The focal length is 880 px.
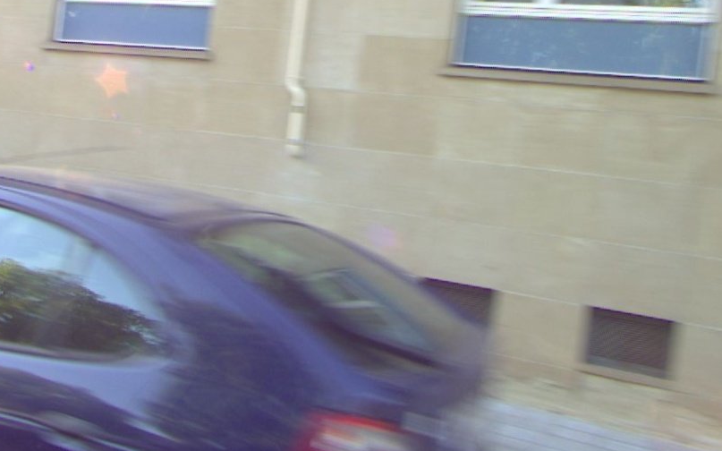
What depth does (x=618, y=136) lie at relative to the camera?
21.9ft

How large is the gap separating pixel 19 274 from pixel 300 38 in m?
3.80

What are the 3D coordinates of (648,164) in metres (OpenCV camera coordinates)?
(1.96, -0.42, 6.61)

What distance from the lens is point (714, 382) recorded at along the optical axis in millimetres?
6485

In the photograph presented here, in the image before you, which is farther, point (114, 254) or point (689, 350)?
point (689, 350)

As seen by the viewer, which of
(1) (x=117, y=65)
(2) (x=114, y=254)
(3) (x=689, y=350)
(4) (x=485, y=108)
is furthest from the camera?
(1) (x=117, y=65)

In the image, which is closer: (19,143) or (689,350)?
(689,350)

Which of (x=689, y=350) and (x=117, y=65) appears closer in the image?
(x=689, y=350)

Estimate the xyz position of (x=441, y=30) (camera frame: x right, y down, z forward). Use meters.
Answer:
(0.61, -1.46, 7.02)

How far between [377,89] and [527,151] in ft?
4.12

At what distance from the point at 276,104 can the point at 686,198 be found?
124 inches

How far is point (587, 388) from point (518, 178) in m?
1.52

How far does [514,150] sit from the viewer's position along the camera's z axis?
22.6ft

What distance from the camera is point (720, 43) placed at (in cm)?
648

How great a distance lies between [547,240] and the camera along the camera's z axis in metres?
6.81

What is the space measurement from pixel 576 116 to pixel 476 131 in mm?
713

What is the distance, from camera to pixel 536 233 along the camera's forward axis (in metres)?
6.83

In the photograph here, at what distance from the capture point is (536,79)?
6.80 metres

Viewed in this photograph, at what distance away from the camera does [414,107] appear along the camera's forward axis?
712 centimetres

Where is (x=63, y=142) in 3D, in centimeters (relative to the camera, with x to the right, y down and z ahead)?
(-285, -76, 815)

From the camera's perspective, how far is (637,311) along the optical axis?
664 cm

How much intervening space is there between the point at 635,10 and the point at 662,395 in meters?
2.65

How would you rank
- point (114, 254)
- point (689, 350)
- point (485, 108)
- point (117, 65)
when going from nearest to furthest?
point (114, 254)
point (689, 350)
point (485, 108)
point (117, 65)
